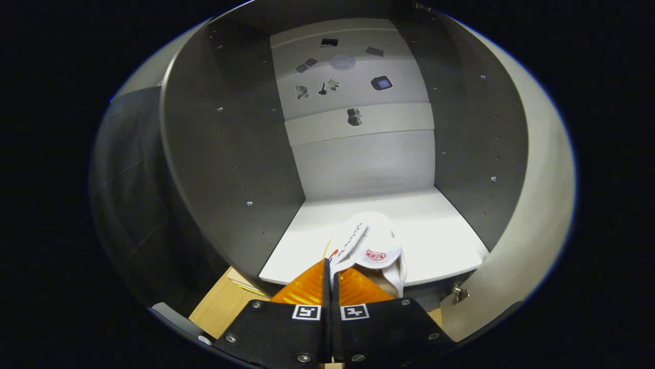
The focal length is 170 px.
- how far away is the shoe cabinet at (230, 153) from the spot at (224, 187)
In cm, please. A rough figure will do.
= 6
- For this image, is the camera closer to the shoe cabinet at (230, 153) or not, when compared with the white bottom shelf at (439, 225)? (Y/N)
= Y
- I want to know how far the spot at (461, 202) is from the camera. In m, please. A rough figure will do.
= 0.23
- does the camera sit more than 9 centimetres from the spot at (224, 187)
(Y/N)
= Y
